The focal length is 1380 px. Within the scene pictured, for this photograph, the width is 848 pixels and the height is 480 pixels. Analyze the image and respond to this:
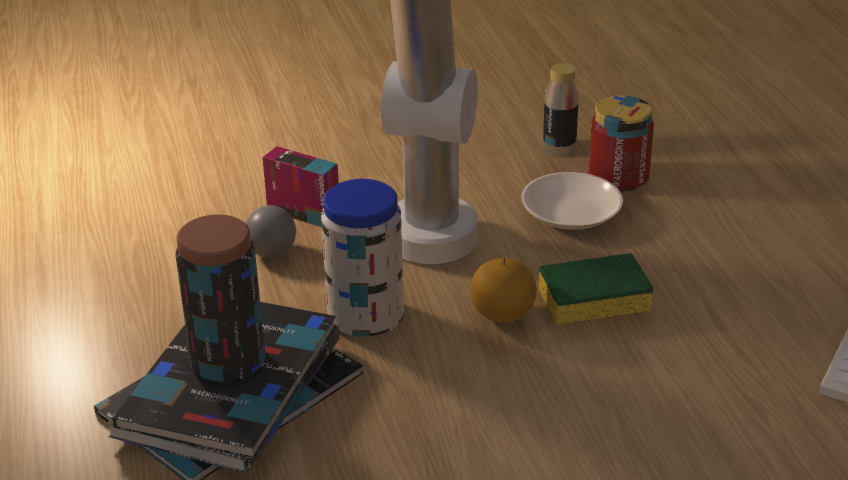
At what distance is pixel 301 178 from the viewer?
1.603 m

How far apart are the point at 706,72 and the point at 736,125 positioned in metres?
0.154

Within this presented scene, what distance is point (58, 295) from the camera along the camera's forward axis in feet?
4.991

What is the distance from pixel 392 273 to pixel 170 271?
0.290m

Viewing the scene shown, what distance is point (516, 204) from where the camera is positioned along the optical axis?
5.454 feet

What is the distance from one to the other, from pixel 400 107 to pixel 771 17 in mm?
855

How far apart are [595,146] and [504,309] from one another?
32.2 centimetres

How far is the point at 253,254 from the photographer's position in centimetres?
127.9

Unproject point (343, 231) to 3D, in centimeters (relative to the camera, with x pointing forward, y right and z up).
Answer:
(137.5, -8.0, 0.8)

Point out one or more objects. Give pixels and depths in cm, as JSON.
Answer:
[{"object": "box", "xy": [298, 183], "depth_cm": 160.9}, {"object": "bowl", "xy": [571, 200], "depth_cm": 166.1}]

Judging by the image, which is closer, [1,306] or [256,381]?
[256,381]

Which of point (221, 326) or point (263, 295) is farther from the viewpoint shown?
point (263, 295)

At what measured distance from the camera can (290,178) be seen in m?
1.612

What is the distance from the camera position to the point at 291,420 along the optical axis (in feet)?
4.403

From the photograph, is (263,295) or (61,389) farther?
(263,295)

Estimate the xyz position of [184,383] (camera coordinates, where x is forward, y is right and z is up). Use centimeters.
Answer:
(133.1, -23.1, -13.8)

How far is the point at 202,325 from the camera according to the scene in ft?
4.228

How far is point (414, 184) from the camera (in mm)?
1528
